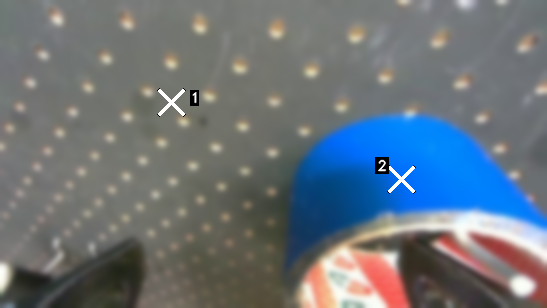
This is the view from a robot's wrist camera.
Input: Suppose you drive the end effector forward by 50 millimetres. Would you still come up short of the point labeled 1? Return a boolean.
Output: false
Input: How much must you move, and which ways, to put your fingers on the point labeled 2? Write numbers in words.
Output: thirty-six millimetres to the right; thirty-two millimetres up; eight millimetres back
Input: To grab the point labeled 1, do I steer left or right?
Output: left
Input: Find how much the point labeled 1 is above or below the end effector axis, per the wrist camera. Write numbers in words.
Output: forty millimetres up
